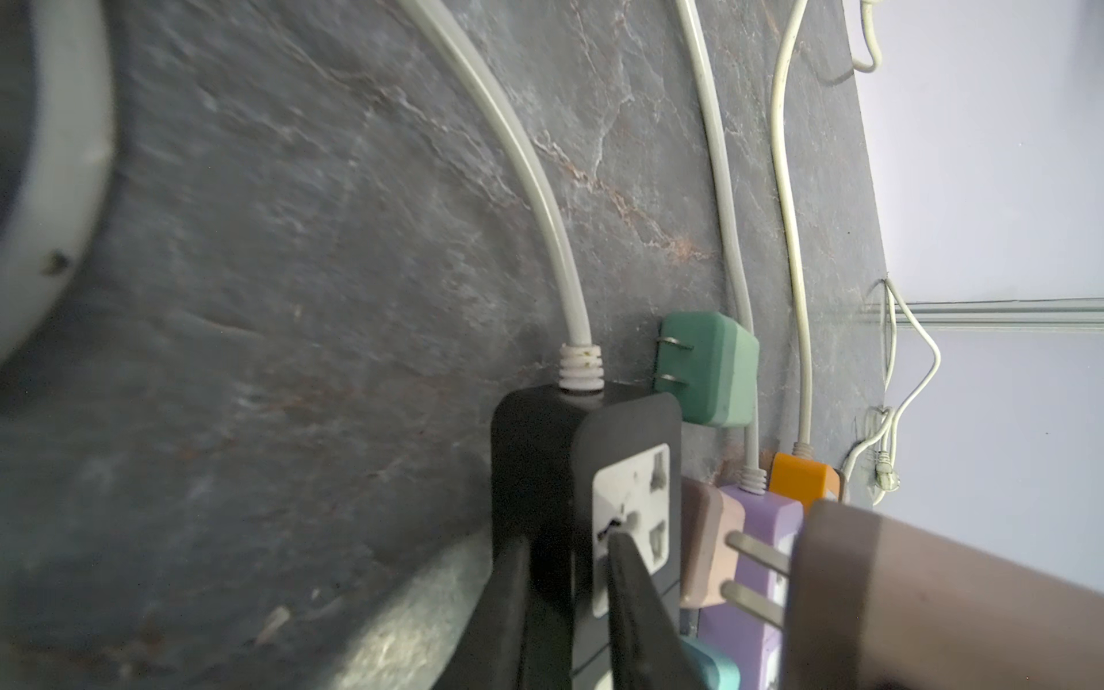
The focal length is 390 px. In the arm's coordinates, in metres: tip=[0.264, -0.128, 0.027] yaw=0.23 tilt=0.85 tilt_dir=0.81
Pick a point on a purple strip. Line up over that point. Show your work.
Purple strip: at (771, 525)
Where the gripper would land: (555, 563)
Gap right in the image ≈ 0.133 m
Gap up in the image ≈ -0.035 m (measured parallel to the ground, though from here the point appears above the landing spot)
Image right, in the arm's axes = (cos(yaw), sin(yaw)) = (cos(0.23), sin(0.23)) = (0.974, 0.228)
Image up, in the arm's axes = (-sin(yaw), cos(yaw)) = (-0.228, 0.974)
Move = gap right × image right + gap up × image up = 0.133 × (0.974, 0.228) + (-0.035) × (-0.228, 0.974) = (0.138, -0.004) m
Target = tip + move = (0.264, -0.128) + (0.138, -0.004) = (0.402, -0.132) m
Distance to move = √(0.138² + (-0.004)²) = 0.138 m
Lined up to begin with (within 0.02 m)? 0.138 ≥ 0.02, so no
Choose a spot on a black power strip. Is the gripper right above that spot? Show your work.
Black power strip: at (538, 441)
Where the gripper would land: (555, 563)
Gap right in the image ≈ -0.003 m
Gap up in the image ≈ 0.027 m
Image right, in the arm's axes = (cos(yaw), sin(yaw)) = (cos(0.23), sin(0.23)) = (0.974, 0.228)
Image up, in the arm's axes = (-sin(yaw), cos(yaw)) = (-0.228, 0.974)
Move = gap right × image right + gap up × image up = -0.003 × (0.974, 0.228) + 0.027 × (-0.228, 0.974) = (-0.009, 0.026) m
Target = tip + move = (0.264, -0.128) + (-0.009, 0.026) = (0.255, -0.102) m
Distance to move = √((-0.009)² + 0.026²) = 0.028 m
Lined up (within 0.02 m)? 0.028 ≥ 0.02, so no
